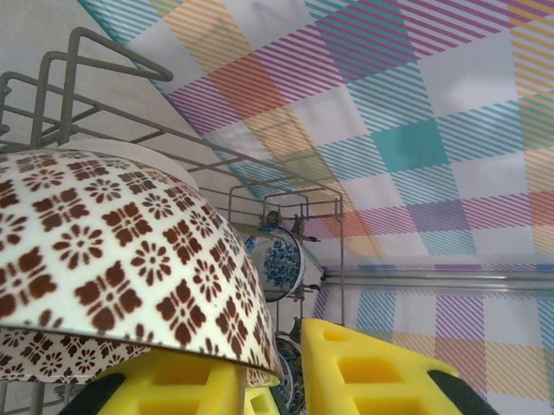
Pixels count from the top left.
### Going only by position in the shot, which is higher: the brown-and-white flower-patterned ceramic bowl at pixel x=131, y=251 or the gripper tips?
the brown-and-white flower-patterned ceramic bowl at pixel x=131, y=251

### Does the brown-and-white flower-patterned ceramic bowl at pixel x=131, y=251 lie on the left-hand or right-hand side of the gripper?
left

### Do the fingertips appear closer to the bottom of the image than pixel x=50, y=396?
no

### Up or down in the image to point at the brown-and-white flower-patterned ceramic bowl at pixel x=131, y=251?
up

